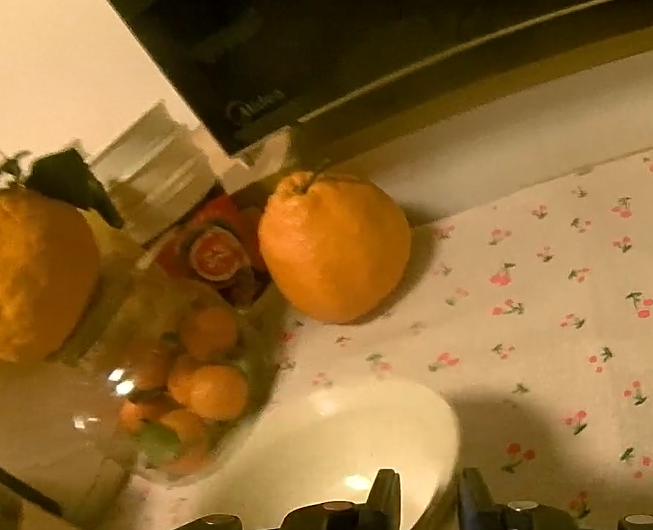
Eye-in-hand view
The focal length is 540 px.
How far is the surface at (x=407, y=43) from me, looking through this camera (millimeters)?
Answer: 273 millimeters
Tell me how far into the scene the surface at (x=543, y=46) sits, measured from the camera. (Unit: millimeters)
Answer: 302 millimeters
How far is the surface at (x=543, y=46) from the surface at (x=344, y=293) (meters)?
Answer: 0.197 meters
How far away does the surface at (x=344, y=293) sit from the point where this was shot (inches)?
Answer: 12.4 inches
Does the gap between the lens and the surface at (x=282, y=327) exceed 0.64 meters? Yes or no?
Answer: no
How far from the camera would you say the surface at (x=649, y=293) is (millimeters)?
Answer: 232 millimeters
